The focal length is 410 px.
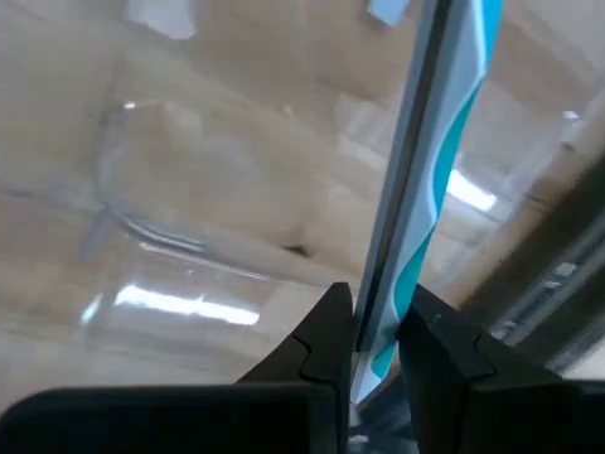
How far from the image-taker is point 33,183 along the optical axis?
0.442 ft

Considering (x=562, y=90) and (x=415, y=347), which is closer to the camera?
(x=415, y=347)

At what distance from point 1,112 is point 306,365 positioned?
0.116 metres

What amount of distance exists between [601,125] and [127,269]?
196 mm

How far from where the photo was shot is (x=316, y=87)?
0.131 metres

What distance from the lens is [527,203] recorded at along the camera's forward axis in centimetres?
17.3

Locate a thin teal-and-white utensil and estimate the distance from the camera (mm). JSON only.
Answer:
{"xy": [432, 189], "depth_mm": 67}

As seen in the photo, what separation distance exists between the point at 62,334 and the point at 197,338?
0.170ft

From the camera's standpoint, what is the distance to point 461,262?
187 mm

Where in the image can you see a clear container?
(167, 240)

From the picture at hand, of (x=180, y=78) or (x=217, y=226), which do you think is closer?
(x=180, y=78)

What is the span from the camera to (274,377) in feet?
0.197

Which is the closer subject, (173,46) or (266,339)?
(173,46)

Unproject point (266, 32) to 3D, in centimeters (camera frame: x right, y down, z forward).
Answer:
(-1.0, -5.6, 11.9)

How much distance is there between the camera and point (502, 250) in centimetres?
18.6

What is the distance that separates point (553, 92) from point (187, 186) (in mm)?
138

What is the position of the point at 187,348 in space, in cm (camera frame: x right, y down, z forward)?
(-5.1, 5.5, 18.9)

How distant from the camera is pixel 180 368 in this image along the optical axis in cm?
19.5

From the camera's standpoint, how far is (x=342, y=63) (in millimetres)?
128
